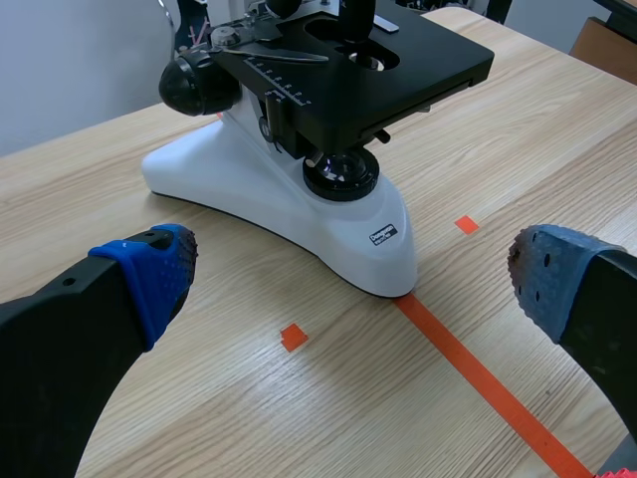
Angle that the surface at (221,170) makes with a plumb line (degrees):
68°
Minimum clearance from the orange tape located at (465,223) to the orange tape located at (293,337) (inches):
7.8 inches
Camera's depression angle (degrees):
51°
